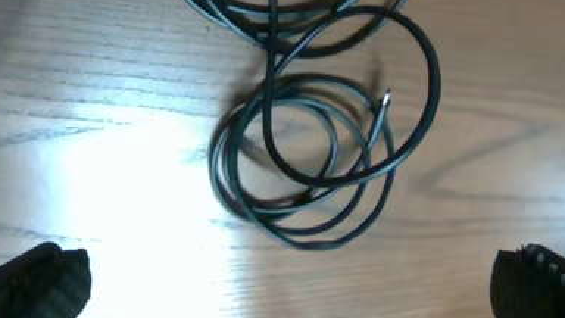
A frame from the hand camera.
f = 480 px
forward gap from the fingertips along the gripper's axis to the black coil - 7.3 inches
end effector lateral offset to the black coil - 0.2 inches to the left
